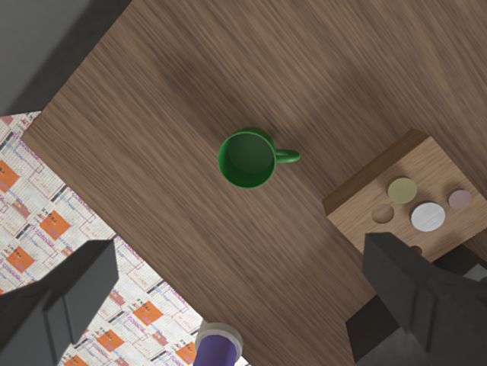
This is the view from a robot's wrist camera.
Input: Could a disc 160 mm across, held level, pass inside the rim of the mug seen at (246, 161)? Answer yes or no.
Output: no
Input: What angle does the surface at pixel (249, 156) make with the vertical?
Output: about 90 deg
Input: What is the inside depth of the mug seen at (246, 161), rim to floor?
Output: about 59 mm
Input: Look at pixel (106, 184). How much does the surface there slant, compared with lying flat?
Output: about 0 deg
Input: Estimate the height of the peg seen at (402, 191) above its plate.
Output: about 11 mm
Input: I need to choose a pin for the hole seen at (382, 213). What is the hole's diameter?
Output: about 29 mm
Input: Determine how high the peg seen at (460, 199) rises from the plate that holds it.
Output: about 7 mm
